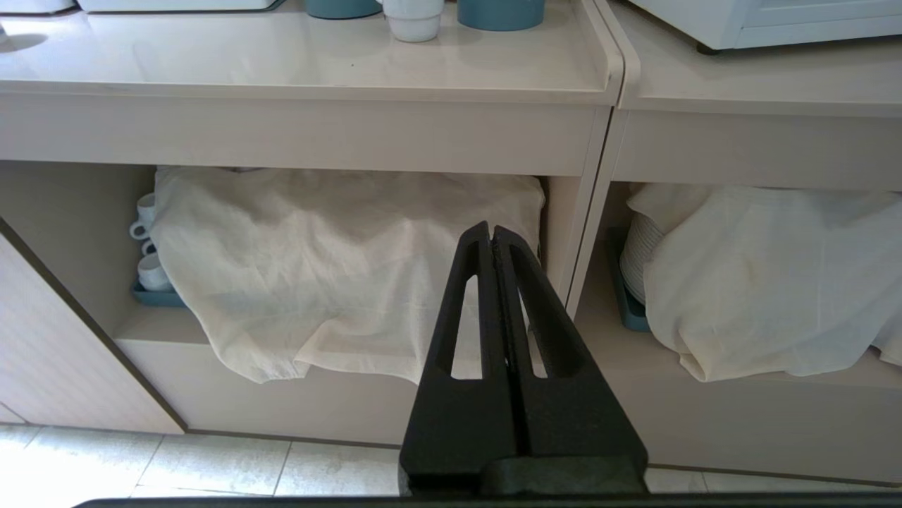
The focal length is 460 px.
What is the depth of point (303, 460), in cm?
106.1
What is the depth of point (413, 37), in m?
0.547
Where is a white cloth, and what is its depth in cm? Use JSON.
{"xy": [305, 251], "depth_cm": 76.9}
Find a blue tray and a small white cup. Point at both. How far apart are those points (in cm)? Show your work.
Blue tray: at (634, 319), depth: about 81.9 cm
Small white cup: at (151, 274), depth: about 85.6 cm
Gap across the image: about 89.7 cm
Depth gap = 85.6 - 81.9 = 3.7 cm
Total distance = sqrt(gap across the image^2 + depth gap^2) = sqrt(89.7^2 + 3.7^2) = 89.8 cm
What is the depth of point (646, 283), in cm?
75.1
